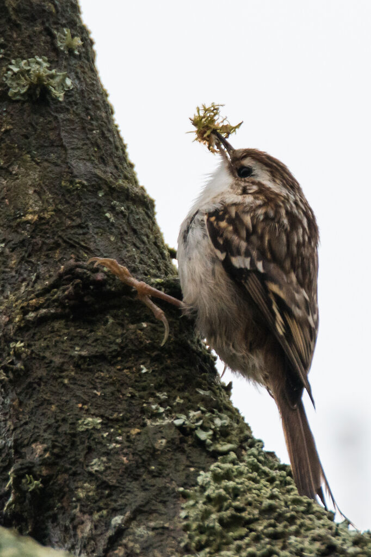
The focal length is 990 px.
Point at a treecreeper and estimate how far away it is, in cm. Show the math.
Pixel: (253, 288)
Edges: (215, 129), (303, 494)
Size in the image = sqrt((303 - 215)**2 + (494 - 129)**2) = 375 px
Physical size ~ 10.8 cm
Depth = focal length * physical size / size in the image = 990 * 10.8 / 375 = 28.5 cm
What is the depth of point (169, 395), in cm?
22.4
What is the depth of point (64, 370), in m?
0.22
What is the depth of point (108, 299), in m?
0.24
